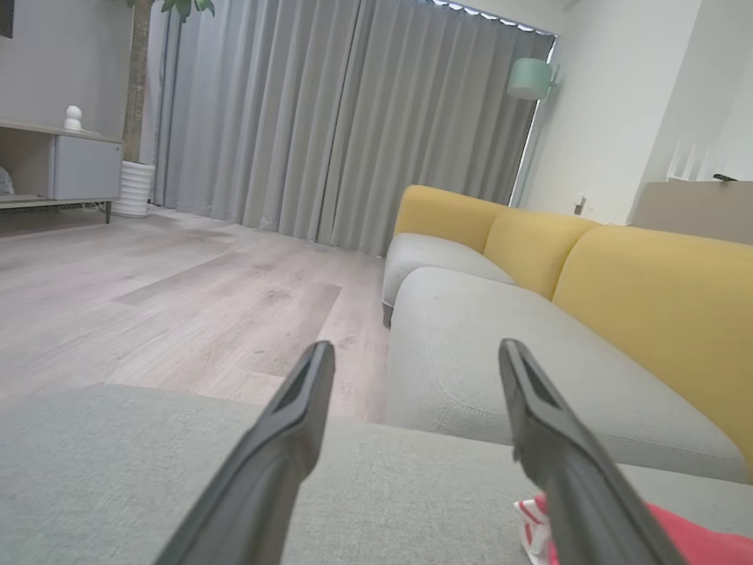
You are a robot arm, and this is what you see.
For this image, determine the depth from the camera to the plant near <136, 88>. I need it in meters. Roughly 2.630 meters.
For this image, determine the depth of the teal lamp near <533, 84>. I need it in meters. Roughly 2.873 meters.
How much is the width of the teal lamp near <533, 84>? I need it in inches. Just about 12.7 inches.
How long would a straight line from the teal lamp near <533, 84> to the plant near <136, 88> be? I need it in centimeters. Straight line: 262.8 centimeters.
